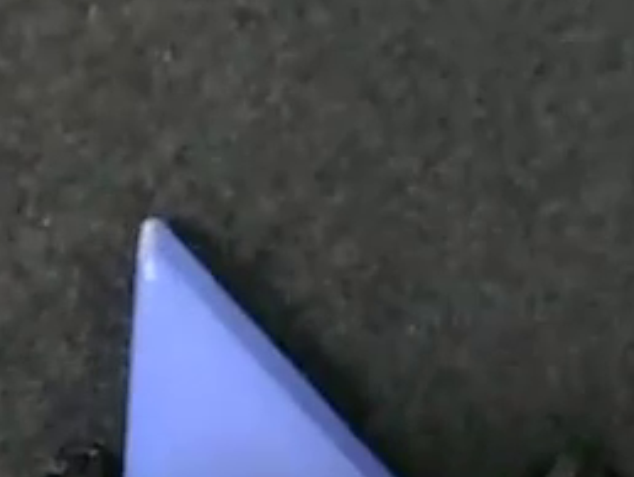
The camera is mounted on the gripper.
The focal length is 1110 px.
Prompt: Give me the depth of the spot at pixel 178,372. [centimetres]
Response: 10.3

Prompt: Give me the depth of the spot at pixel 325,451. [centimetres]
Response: 10.5

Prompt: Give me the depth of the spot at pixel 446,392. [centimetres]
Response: 11.5

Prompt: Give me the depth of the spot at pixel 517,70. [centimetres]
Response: 10.2

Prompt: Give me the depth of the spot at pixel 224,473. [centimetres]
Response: 10.7

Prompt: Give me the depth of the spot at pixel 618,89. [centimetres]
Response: 10.3

